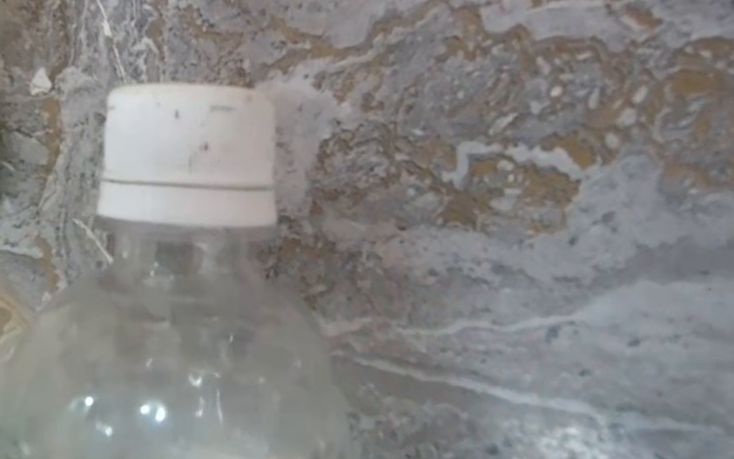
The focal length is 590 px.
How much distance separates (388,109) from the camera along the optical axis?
0.420ft

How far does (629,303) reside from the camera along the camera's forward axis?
13.2 cm

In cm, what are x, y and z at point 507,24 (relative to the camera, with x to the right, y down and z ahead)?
(2.6, -3.9, 12.7)

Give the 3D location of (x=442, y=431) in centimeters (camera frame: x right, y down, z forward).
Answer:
(1.3, 3.8, 13.4)

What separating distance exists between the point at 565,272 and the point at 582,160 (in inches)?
0.80

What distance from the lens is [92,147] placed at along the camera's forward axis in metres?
0.13

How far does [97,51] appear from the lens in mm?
126

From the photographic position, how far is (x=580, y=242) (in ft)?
0.43

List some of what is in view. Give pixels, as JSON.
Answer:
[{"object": "clear white-capped bottle", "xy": [174, 384]}]

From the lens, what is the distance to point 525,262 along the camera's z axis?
0.13m

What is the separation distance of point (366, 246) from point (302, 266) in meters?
0.01

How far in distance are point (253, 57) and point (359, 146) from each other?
0.03m

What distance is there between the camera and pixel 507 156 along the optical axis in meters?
0.13

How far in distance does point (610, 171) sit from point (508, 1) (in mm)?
36

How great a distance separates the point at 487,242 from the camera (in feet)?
0.43
